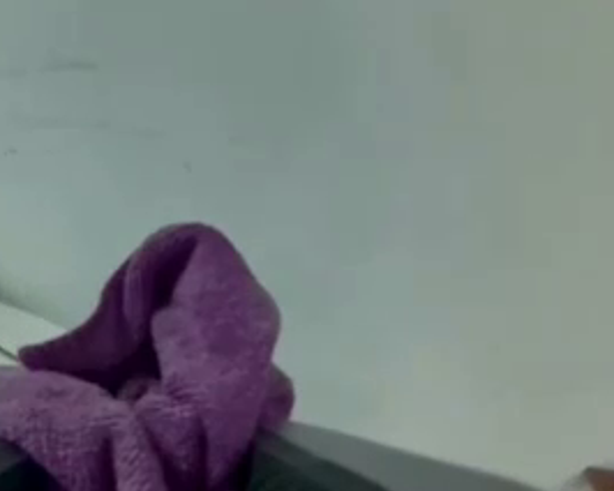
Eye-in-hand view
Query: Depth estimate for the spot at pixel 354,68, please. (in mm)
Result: approx. 309 mm
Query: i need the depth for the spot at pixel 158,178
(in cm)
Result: approx. 30.2 cm
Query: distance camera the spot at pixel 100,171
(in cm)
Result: approx. 28.7 cm
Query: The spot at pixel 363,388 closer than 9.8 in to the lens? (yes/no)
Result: no
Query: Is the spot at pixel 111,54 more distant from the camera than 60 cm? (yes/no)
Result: no
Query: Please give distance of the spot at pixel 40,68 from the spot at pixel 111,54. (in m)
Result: approx. 0.078 m
